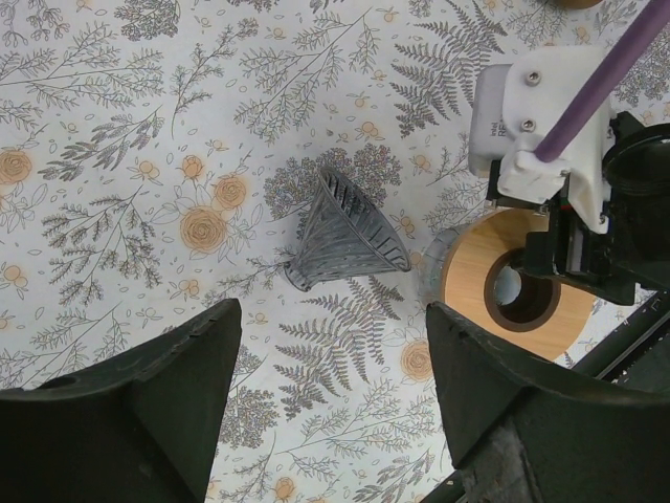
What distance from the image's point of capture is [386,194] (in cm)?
38.9

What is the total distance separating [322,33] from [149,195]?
0.711 feet

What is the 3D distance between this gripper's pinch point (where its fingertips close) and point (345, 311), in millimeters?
237

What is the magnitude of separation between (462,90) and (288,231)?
0.221 metres

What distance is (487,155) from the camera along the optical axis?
0.166 m

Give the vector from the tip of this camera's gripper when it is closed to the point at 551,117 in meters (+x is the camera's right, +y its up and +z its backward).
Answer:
(0.083, 0.071, -0.004)

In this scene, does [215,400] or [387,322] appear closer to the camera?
[215,400]

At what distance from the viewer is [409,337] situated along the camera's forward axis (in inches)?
15.56

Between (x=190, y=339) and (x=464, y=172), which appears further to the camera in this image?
(x=464, y=172)

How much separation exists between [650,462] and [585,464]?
0.44 inches

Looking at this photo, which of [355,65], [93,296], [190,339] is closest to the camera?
[190,339]

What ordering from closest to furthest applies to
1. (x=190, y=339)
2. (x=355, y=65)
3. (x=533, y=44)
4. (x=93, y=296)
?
1. (x=190, y=339)
2. (x=93, y=296)
3. (x=355, y=65)
4. (x=533, y=44)

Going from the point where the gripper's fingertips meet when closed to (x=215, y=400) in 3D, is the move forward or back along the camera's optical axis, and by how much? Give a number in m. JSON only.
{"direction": "back", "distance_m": 0.031}

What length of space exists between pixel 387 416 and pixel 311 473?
8.9 cm

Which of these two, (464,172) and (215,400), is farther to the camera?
(464,172)

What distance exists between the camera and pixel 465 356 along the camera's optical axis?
104 millimetres

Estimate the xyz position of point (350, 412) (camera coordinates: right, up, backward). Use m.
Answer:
(0.013, -0.149, -0.386)

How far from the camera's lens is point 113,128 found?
1.138 feet

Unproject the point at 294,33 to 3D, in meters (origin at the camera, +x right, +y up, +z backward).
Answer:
(-0.038, 0.204, -0.373)

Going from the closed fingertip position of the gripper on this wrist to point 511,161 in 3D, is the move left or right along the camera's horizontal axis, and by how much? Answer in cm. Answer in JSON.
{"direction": "right", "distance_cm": 7.0}

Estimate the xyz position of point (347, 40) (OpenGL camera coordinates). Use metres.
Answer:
(0.010, 0.202, -0.381)

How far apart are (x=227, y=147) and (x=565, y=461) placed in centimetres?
35.4

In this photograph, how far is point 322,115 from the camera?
1.240 ft

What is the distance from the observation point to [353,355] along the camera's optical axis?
0.385m

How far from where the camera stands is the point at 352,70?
1.255 feet

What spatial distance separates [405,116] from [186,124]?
0.663ft

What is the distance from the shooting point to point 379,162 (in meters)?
0.388
